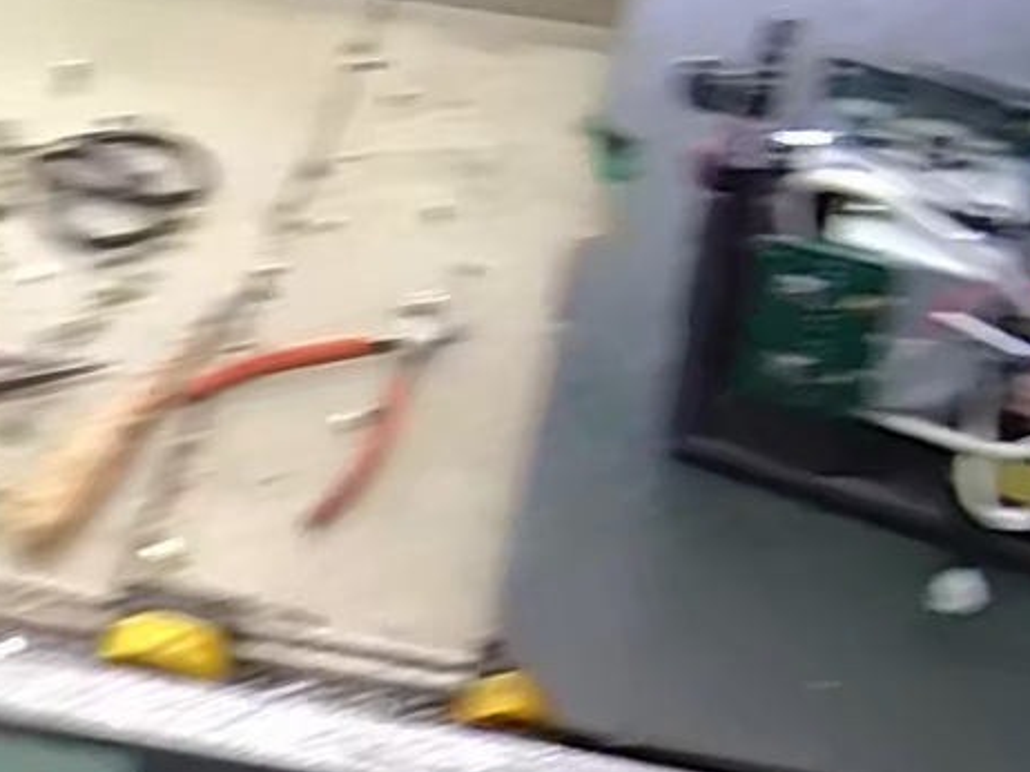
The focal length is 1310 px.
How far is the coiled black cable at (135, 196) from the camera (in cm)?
78.7
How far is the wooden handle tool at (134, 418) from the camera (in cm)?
67.6
